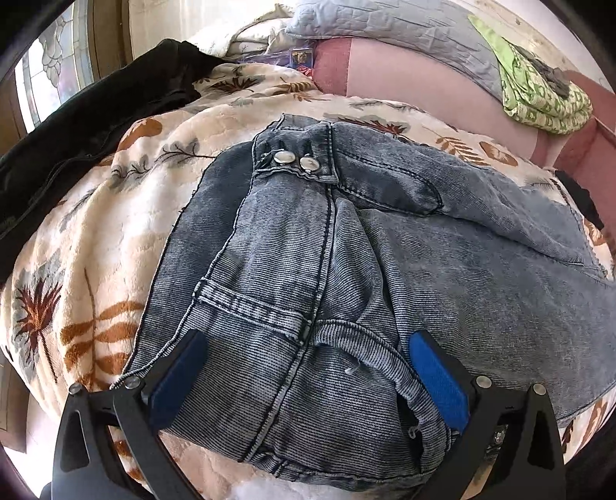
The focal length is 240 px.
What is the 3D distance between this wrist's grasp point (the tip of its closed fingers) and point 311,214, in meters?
0.065

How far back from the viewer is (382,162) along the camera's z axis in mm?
160

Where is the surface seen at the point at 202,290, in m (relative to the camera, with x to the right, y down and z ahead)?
(-0.053, 0.014, 0.111)

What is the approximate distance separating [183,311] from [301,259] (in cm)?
6.7

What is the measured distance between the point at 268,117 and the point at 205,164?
14.2 centimetres

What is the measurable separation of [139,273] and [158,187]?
8.9cm

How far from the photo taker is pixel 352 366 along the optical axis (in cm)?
9.0

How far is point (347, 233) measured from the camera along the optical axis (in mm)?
131

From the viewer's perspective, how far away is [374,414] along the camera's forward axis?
7.9cm

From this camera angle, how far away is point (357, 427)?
76 mm

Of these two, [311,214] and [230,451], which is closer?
[230,451]

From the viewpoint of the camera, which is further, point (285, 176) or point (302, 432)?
point (285, 176)

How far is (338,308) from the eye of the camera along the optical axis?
0.106m

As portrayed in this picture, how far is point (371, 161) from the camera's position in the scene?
0.538ft

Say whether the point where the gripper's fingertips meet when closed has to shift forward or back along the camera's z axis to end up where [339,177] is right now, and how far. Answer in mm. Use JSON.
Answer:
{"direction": "forward", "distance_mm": 35}

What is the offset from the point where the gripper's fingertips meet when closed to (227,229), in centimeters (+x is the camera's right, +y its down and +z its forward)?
(-5.0, -5.6, 1.3)

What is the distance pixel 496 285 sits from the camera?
0.127 meters

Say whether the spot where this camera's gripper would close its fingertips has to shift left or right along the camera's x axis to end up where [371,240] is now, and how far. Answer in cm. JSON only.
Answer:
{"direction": "right", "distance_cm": 3.9}

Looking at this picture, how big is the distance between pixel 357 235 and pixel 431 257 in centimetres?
5.5

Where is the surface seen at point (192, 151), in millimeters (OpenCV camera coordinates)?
(-120, -117, 207)

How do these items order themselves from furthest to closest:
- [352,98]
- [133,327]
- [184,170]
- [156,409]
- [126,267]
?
[352,98], [184,170], [126,267], [133,327], [156,409]

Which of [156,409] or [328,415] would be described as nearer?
[156,409]

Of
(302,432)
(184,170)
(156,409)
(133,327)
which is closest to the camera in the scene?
(156,409)

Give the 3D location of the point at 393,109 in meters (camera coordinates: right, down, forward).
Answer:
(0.177, -0.315, 0.383)

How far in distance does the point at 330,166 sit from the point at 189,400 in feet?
0.550

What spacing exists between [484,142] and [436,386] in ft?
1.897

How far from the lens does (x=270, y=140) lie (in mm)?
170
